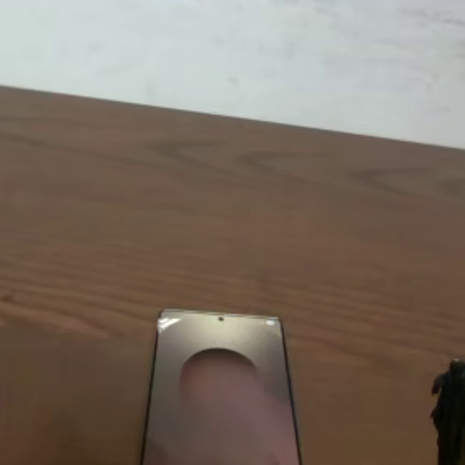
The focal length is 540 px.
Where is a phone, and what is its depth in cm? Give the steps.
Location: (220, 450)
Edges: (148, 405), (293, 405)
Span in the image = 293 - 148 = 145 px
Physical span ~ 7.8 cm
Distance = focal length * physical span / span in the image = 540 * 7.8 / 145 = 29.0 cm
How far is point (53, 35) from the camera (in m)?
0.571
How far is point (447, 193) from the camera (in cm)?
53.1
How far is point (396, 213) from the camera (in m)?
0.482
